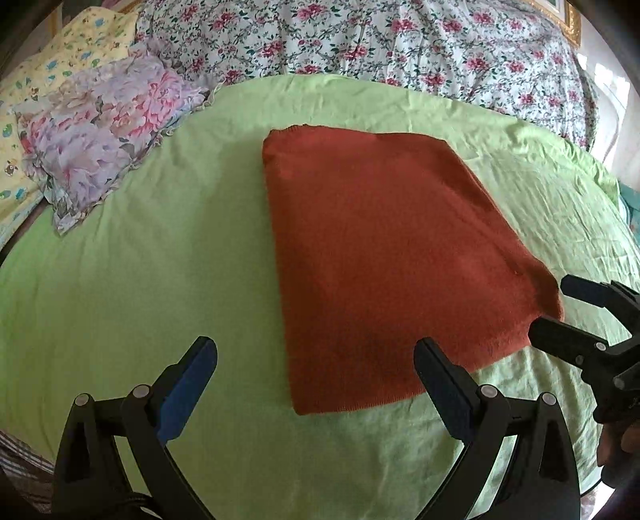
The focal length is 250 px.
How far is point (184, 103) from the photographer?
1.176 feet

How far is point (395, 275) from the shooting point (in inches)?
6.34

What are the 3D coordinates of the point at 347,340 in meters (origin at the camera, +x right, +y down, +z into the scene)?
(0.019, 0.043, 0.142)

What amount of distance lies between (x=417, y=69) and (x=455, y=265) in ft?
1.502

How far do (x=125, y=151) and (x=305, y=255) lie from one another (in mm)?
391

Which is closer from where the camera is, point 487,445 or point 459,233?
point 487,445

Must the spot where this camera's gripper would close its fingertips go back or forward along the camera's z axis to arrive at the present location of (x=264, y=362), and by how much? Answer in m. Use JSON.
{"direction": "forward", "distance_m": 0.033}

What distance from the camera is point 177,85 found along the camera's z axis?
334mm

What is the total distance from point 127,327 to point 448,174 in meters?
0.367

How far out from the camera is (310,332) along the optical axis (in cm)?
14.6

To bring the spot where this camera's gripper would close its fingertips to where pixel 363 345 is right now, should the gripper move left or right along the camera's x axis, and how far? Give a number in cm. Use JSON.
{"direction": "right", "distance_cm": 2.9}

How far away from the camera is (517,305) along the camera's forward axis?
150 mm

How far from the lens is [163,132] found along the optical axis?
1.141ft

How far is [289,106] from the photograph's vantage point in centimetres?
36.4

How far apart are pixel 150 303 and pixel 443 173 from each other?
1.085 ft

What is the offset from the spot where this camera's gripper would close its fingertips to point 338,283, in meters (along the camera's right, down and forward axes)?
(0.015, -0.025, 0.026)

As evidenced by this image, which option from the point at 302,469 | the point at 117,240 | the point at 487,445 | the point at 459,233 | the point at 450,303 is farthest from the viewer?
the point at 117,240

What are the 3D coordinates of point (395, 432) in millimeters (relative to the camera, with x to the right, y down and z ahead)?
(54, 111, 134)

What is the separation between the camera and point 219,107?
1.224 ft

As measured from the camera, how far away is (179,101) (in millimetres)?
349

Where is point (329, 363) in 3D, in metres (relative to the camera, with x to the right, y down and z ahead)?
(0.008, 0.056, 0.138)

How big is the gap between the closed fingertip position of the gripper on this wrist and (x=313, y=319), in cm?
1.8

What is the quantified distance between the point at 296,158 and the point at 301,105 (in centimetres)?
20.1

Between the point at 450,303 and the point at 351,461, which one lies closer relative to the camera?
the point at 351,461

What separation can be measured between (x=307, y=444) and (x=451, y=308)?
0.436ft

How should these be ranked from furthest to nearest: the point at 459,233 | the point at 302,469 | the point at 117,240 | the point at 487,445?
1. the point at 117,240
2. the point at 459,233
3. the point at 302,469
4. the point at 487,445

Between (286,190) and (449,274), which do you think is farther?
(286,190)
